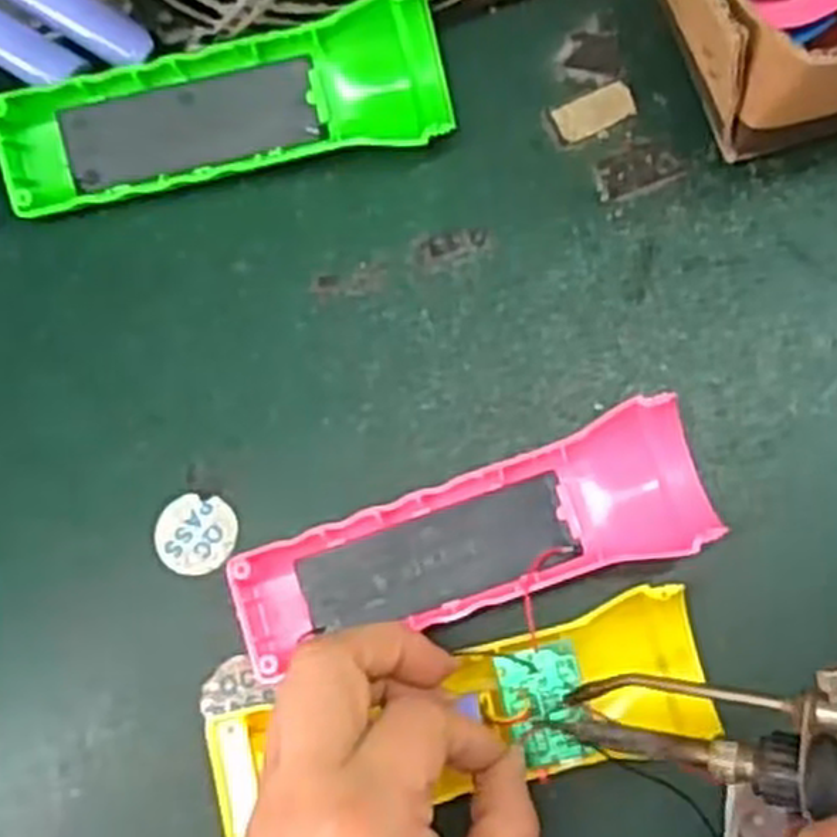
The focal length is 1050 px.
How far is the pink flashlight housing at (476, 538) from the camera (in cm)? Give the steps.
Opposite edges: (241, 637), (694, 466)
True size: about 16.0 cm
Size in the image = sqrt((694 - 241)^2 + (637 - 466)^2) = 484 px
Depth = focal length * true size / size in the image = 1050 * 16.0 / 484 = 34.7 cm
